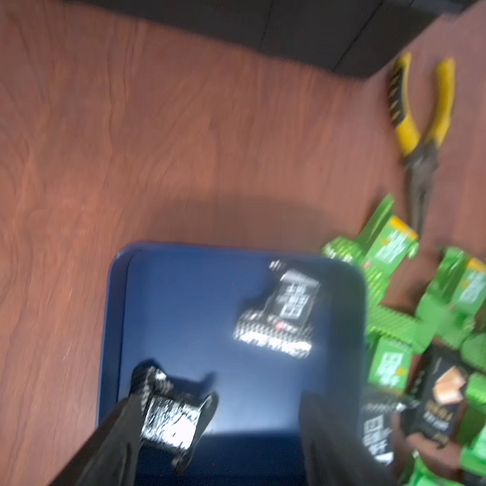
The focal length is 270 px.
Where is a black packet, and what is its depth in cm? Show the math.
Position in the image: (443, 373)
Opposite edges: (412, 387), (462, 404)
Apparent size = sqrt((462 - 412)**2 + (404 - 387)**2) = 53 px
True size ~ 5.0 cm
Depth = focal length * true size / apparent size = 270 * 5.0 / 53 = 25.5 cm
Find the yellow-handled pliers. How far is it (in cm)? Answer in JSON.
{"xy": [419, 152], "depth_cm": 25.5}
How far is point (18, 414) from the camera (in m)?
0.231
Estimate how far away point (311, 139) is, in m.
0.261
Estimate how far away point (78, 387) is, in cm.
23.5
